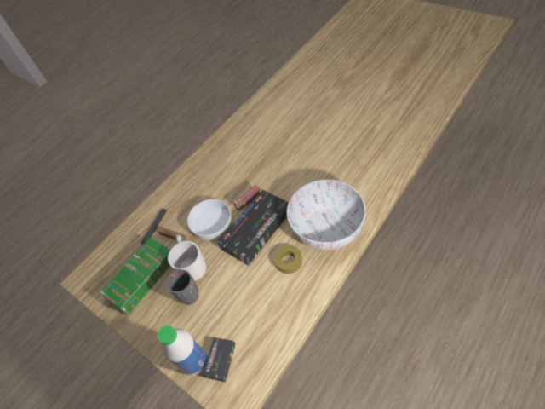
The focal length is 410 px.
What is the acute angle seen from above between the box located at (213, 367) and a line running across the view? roughly 77°
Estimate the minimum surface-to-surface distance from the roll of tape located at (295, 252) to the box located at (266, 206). roughly 4.0 centimetres
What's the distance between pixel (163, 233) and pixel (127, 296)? roughly 18.0 centimetres
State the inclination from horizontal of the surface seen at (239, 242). roughly 0°
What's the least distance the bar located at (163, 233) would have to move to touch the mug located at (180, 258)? roughly 1.0 centimetres
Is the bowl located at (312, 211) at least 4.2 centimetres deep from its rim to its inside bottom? yes
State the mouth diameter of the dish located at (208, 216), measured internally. roughly 10.4 centimetres
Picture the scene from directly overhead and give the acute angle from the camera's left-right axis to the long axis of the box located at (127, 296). roughly 56°
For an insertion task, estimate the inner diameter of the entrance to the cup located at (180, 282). roughly 4.8 centimetres
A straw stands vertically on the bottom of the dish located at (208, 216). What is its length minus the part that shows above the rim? roughly 2.8 centimetres
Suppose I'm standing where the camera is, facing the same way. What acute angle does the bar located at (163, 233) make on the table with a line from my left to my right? roughly 24°
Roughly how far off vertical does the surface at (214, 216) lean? roughly 90°
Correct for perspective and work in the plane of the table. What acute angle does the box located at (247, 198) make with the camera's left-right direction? roughly 38°
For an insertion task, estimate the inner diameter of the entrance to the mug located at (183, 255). roughly 6.5 centimetres
